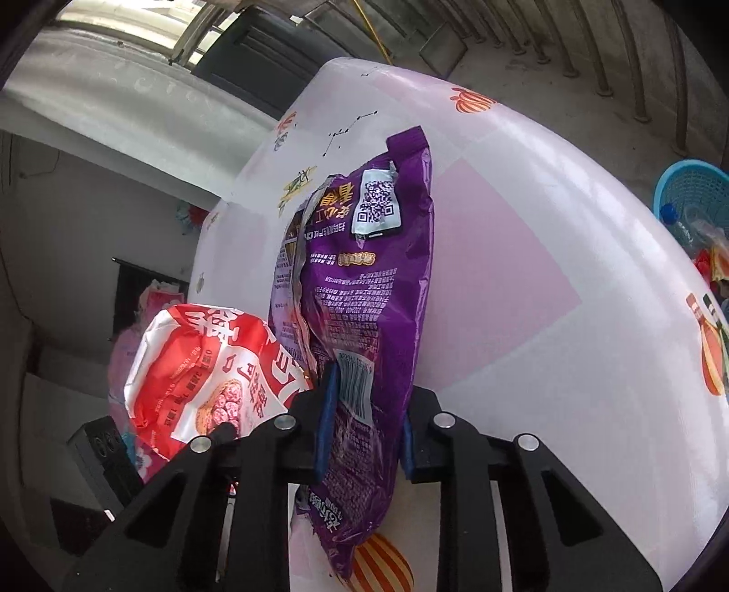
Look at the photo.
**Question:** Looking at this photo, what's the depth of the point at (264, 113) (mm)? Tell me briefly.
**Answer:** I'd say 801mm.

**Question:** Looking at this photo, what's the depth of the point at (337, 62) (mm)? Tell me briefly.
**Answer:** I'd say 379mm.

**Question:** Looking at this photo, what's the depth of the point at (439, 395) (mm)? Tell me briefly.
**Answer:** I'd say 103mm.

